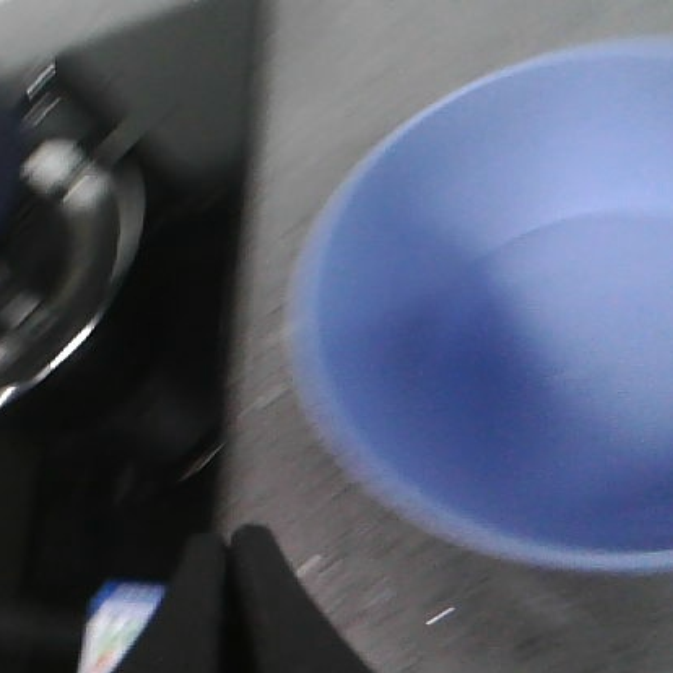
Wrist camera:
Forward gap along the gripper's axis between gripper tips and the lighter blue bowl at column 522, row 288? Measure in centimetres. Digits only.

16.4

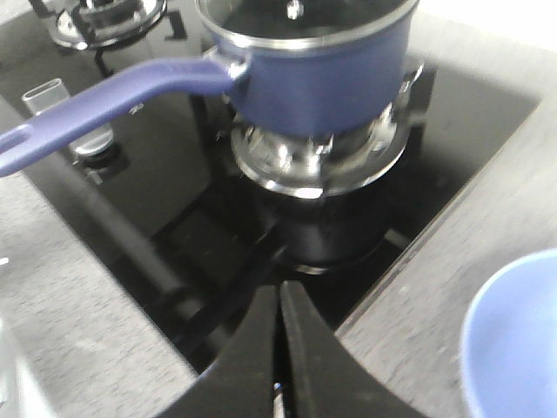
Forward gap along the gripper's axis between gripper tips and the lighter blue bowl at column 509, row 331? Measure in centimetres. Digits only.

13.2

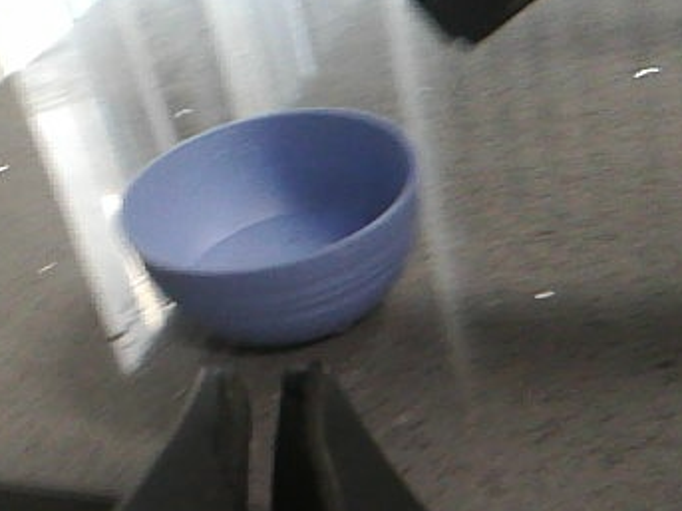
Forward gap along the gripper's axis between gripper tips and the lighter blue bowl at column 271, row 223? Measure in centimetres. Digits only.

37.2

